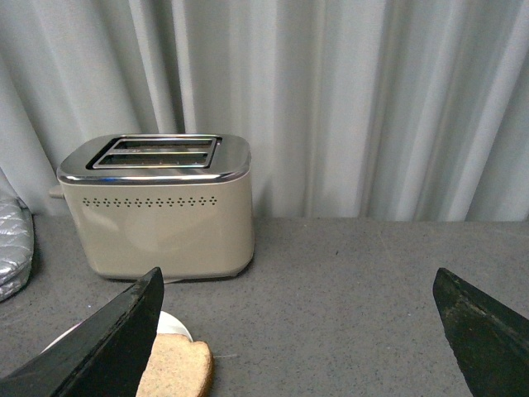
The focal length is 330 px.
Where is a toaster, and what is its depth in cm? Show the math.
Location: (156, 208)
Opposite edges: (69, 209), (251, 205)
Size in the image = √((251 − 69)² + (209 − 205)²) = 182 px
Actual size ≈ 23.6 cm
Depth = focal length × actual size / size in the image = 330 × 23.6 / 182 = 42.8 cm
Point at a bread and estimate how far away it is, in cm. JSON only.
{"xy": [175, 366], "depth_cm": 34.6}
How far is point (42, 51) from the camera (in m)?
0.517
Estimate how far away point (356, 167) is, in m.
0.594
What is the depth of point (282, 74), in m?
0.527
